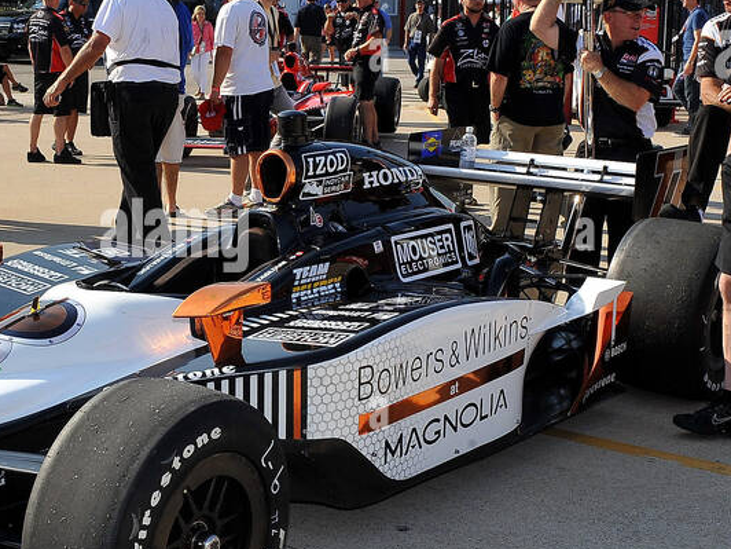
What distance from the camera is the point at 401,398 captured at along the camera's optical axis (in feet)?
15.2

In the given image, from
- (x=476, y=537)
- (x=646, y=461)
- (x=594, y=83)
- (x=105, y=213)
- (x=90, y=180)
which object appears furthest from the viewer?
(x=90, y=180)

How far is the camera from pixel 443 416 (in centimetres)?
485

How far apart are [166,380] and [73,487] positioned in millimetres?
425

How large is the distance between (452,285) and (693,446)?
3.85 feet

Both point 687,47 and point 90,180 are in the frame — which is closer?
point 90,180

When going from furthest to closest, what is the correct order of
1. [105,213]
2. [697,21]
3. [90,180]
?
[697,21] → [90,180] → [105,213]

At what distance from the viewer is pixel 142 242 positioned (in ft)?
18.4

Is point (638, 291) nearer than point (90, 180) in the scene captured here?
Yes

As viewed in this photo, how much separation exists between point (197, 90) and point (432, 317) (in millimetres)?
12551

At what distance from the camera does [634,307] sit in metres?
6.17

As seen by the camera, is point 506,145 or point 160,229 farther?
point 506,145

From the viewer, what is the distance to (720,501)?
5131 mm

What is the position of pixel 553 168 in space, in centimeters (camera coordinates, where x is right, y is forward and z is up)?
(98, 738, 56)

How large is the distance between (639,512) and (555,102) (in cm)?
453

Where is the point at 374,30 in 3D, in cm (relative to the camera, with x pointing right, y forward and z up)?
(9, 1735, 308)

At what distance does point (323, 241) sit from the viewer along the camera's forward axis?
5353 millimetres

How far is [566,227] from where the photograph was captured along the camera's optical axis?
7465mm

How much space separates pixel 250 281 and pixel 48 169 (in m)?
9.05

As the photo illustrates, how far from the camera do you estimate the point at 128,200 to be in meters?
7.90

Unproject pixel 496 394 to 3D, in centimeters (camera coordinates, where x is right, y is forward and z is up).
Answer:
(48, 517, -45)

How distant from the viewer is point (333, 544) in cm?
458

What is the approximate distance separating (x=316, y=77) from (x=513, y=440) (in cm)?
1320
